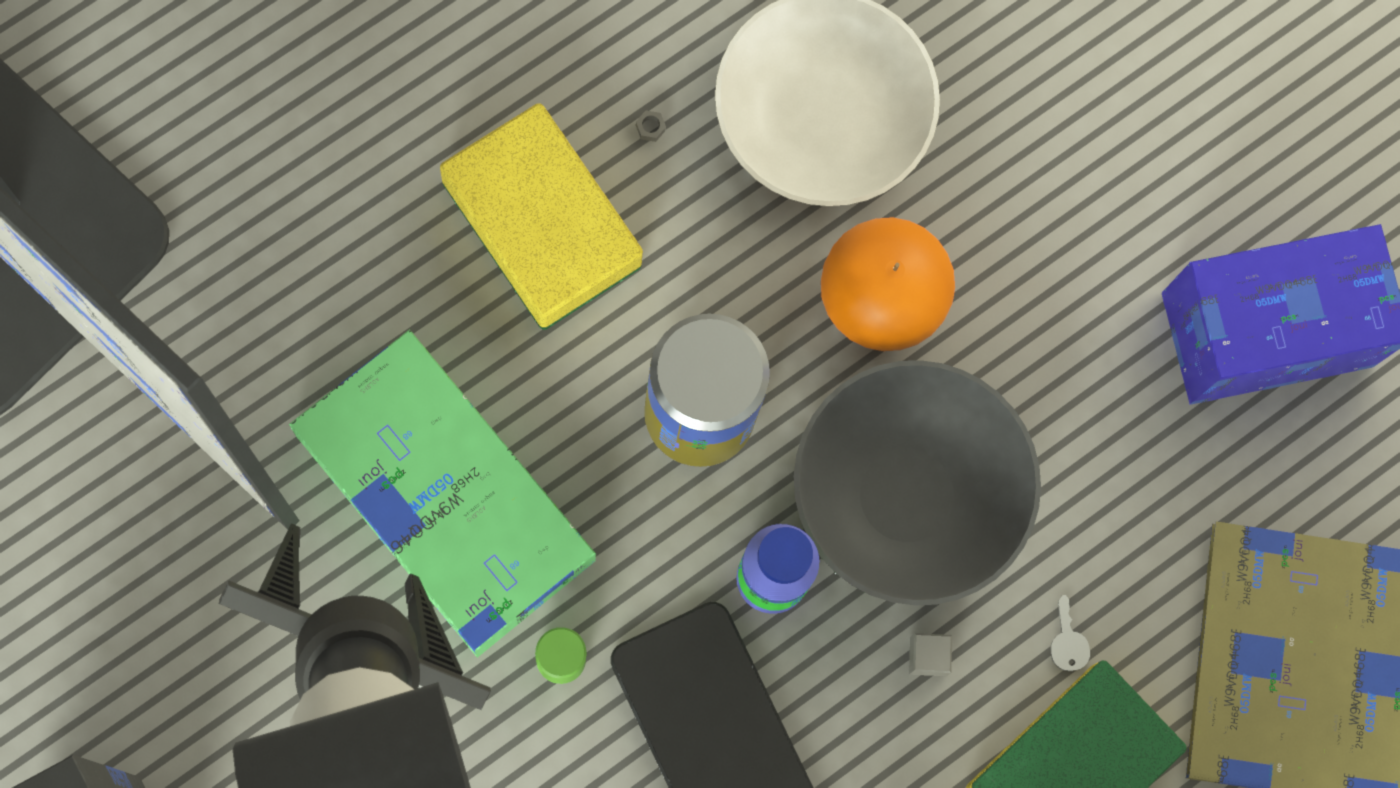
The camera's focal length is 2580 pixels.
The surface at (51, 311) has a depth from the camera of 152cm.
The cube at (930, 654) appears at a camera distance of 149cm.
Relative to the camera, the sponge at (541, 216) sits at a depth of 152cm.
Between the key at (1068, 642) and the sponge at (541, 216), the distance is 40cm.
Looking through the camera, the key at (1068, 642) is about 151cm away.
